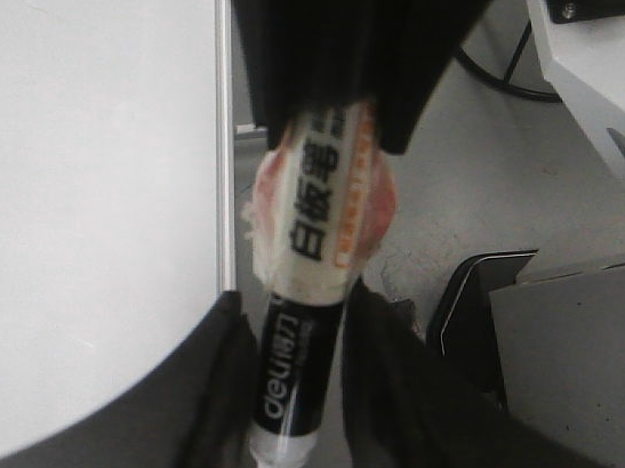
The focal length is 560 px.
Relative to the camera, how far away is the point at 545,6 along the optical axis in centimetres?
38.3

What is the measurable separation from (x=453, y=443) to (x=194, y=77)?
0.412 m

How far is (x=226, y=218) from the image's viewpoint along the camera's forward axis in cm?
42.1

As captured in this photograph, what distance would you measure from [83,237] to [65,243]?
12mm

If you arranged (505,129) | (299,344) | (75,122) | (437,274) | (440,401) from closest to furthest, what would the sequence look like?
(440,401) < (299,344) < (75,122) < (437,274) < (505,129)

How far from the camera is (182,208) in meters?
0.392

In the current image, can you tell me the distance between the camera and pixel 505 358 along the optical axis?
78.1cm

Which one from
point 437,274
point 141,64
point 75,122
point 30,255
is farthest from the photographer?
point 437,274

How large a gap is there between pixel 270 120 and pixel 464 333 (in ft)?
2.753

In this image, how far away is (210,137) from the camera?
434 millimetres

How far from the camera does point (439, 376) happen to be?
82mm

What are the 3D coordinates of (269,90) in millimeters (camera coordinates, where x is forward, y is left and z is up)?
(100, 8, 26)

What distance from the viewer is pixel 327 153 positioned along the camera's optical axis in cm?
10.3

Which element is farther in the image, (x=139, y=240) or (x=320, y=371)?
(x=139, y=240)

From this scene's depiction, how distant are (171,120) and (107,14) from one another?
81 mm

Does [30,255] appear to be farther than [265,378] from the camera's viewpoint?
Yes

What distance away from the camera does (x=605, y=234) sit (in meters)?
1.028

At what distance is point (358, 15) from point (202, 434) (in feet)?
0.207

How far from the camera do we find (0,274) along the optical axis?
0.281 meters

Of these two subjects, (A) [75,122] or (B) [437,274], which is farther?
(B) [437,274]

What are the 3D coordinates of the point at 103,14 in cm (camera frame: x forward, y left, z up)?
(37.2, 14.0, 14.8)

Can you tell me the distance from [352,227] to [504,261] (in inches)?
35.03

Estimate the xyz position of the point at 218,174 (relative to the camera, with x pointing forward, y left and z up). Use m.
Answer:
(0.427, 0.072, 0.046)
